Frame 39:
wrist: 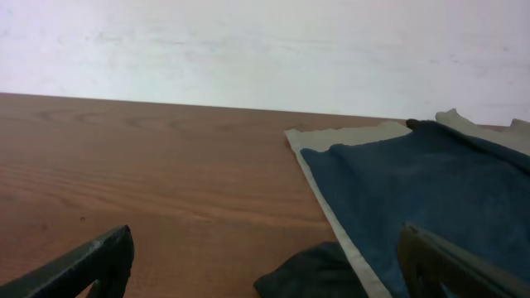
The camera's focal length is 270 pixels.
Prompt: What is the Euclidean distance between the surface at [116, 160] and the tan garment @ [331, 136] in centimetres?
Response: 36.4 cm.

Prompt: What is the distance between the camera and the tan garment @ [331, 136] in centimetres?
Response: 48.9 cm.

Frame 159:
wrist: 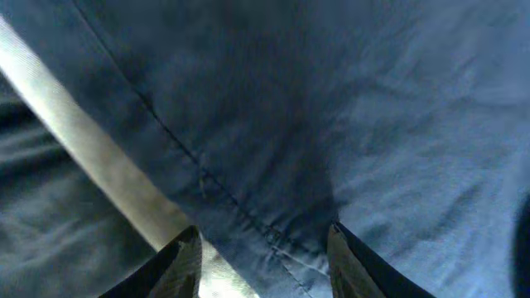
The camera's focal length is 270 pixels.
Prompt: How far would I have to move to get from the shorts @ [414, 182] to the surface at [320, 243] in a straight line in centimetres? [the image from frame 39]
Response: 16.3 cm.

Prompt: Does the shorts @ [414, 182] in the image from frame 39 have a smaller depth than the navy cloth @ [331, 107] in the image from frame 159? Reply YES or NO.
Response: NO.

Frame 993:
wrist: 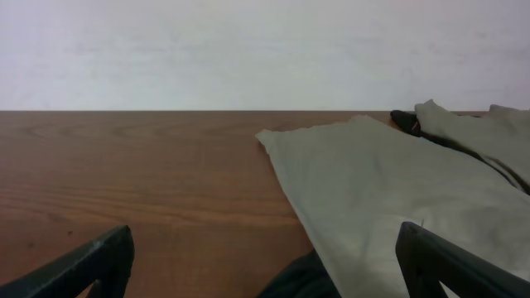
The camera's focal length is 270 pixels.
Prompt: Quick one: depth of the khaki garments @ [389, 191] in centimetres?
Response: 34.4 cm.

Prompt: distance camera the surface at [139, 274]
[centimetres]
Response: 26.8 cm.

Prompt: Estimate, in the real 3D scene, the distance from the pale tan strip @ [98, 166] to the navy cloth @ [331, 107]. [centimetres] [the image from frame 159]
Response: 7.9 cm.

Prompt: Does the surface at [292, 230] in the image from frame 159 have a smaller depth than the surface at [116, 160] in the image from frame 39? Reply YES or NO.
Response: YES.

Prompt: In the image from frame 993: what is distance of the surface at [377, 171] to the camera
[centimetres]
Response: 38.1 cm.

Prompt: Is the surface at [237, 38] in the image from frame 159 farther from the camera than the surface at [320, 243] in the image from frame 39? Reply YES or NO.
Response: NO.

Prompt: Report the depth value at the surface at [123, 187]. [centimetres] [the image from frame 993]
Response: 38.6 cm.

